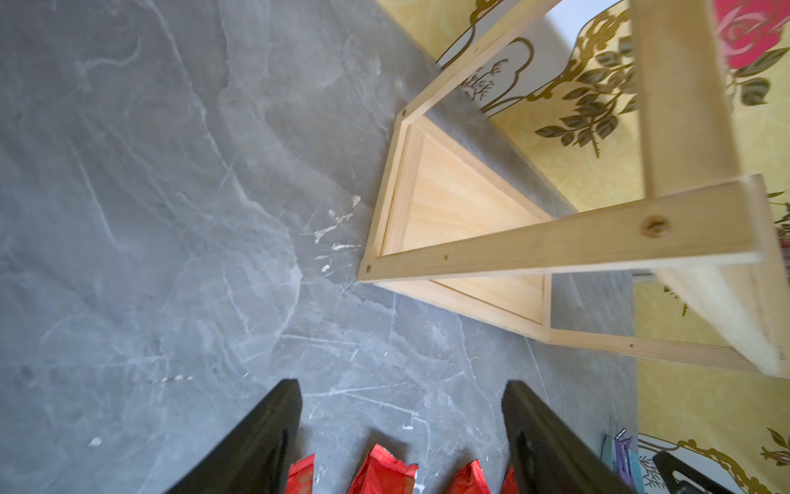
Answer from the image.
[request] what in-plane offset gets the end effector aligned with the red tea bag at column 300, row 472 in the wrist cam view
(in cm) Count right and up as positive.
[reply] -6.8, -13.6
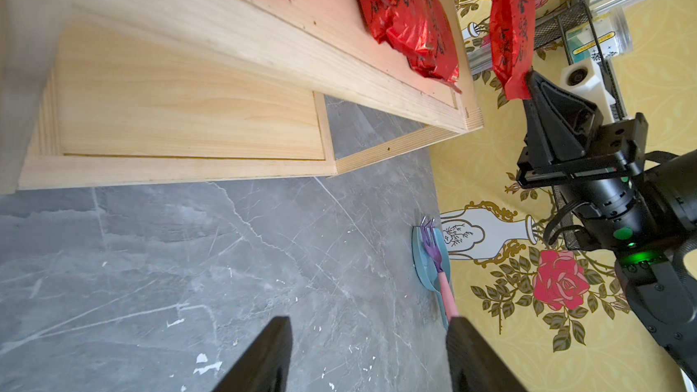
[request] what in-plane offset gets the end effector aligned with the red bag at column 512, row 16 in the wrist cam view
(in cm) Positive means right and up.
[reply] +11.5, +9.4
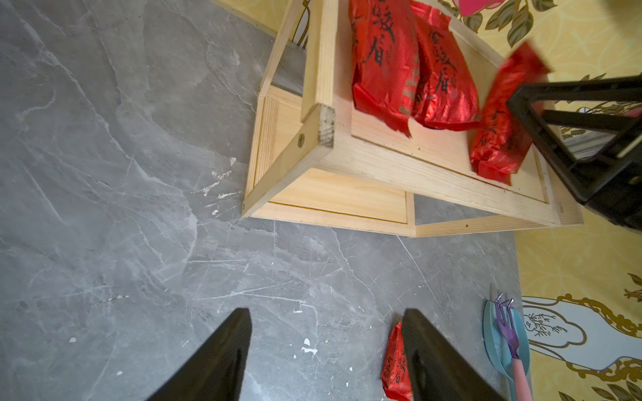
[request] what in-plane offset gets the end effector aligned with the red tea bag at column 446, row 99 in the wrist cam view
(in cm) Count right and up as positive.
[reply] +8.4, +7.3
